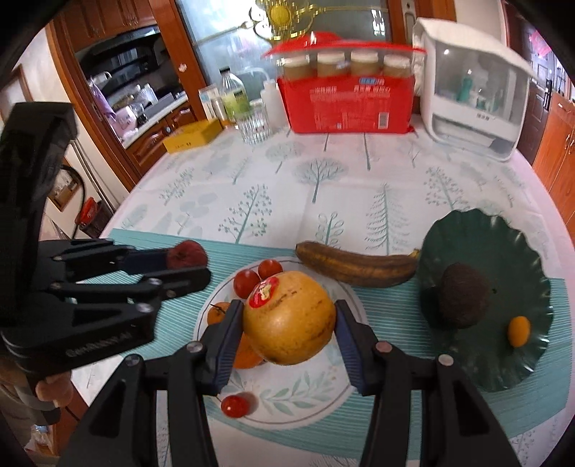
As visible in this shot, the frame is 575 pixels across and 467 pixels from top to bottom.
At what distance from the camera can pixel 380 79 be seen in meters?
0.303

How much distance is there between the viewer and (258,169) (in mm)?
414

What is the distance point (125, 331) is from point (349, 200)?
1.031ft

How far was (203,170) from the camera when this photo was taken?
18.34 inches

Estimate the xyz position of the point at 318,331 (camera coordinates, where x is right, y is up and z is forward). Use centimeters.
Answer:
(1.4, -4.0, 9.8)

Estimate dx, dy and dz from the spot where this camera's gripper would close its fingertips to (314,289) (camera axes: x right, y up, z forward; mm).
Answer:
(12, 16, -24)

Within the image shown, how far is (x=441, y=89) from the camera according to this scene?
0.272 metres

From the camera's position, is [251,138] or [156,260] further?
[251,138]

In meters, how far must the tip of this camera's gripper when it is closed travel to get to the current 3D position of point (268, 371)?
0.122

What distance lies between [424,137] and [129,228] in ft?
2.362

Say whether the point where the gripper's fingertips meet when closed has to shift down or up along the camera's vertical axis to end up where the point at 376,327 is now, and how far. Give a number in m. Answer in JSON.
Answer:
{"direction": "down", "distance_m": 0.048}

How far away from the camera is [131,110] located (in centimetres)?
101.0

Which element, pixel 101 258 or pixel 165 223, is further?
pixel 165 223

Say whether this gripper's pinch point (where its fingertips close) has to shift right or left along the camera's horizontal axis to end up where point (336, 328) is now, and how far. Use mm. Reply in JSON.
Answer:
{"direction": "right", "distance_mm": 24}

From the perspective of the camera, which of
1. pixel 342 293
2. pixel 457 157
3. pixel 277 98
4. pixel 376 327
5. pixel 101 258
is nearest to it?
pixel 101 258

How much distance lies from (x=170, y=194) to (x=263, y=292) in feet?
1.459

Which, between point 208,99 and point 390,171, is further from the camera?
point 208,99

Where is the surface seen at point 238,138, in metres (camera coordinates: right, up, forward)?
(-0.133, 0.293, 0.530)

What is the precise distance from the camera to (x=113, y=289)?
83mm

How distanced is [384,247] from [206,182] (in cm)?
36.8

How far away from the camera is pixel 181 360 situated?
0.213ft

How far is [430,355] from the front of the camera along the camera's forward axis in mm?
173

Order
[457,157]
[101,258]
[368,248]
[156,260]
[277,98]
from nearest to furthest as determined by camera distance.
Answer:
[101,258] < [156,260] < [368,248] < [457,157] < [277,98]

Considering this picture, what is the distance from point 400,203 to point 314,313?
270 millimetres

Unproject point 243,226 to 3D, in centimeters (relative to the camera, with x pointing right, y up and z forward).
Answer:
(-6.8, 3.2, 33.0)

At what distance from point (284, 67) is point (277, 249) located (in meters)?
0.359

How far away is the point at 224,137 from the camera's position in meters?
0.558
